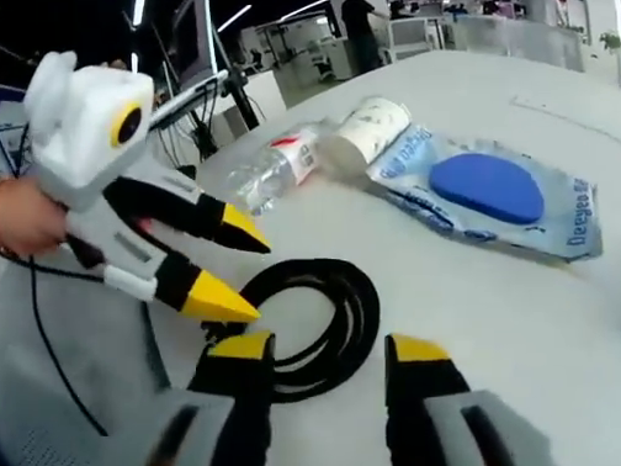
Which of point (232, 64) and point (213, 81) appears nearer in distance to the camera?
point (213, 81)

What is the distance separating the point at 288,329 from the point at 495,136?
31.5 cm

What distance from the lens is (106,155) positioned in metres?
0.104

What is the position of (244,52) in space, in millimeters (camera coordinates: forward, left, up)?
(4438, 1479, 3848)

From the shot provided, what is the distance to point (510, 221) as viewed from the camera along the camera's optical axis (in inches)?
6.05

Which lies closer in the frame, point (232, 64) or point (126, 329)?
point (126, 329)

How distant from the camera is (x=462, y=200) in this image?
18.3 centimetres

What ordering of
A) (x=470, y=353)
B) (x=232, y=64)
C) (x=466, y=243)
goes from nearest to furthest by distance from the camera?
(x=470, y=353) → (x=466, y=243) → (x=232, y=64)

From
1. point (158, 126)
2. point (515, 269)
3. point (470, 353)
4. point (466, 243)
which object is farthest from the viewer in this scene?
point (158, 126)

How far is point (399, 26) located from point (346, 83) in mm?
2262

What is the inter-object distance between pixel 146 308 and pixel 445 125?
436 mm

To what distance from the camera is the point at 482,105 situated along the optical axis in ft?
1.016

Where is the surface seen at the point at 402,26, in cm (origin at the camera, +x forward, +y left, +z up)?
(188.4, -90.6, 210.2)

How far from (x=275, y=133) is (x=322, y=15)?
18.105ft

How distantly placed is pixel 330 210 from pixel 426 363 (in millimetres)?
177

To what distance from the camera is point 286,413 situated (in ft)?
0.409

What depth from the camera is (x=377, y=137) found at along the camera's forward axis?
9.21 inches

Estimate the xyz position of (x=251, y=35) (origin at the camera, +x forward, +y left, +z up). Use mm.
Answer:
(4202, 1315, 4164)

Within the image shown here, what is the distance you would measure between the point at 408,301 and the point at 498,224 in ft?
0.304

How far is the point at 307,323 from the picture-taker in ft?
0.544

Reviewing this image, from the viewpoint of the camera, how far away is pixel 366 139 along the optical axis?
0.230m

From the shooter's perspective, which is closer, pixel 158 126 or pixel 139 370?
pixel 139 370

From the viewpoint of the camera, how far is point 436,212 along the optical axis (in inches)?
7.28
